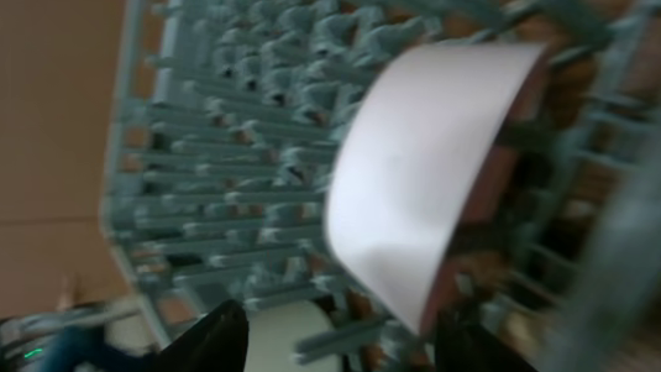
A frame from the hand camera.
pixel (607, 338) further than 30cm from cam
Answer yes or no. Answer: no
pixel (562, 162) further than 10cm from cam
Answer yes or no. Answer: yes
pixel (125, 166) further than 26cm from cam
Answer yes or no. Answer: yes
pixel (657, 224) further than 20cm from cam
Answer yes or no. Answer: no
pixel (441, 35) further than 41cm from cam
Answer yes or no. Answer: no
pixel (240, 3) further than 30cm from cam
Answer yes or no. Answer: yes
